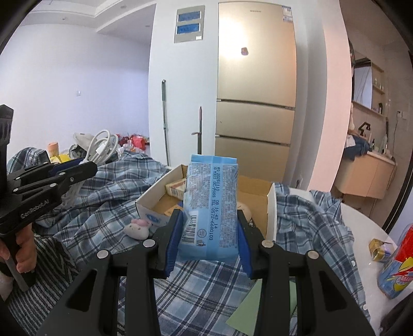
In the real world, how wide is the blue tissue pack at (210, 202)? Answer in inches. Close to 1.4 inches.
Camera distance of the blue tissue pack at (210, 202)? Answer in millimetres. Its depth is about 107 millimetres.
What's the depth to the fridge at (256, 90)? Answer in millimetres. About 872 millimetres.
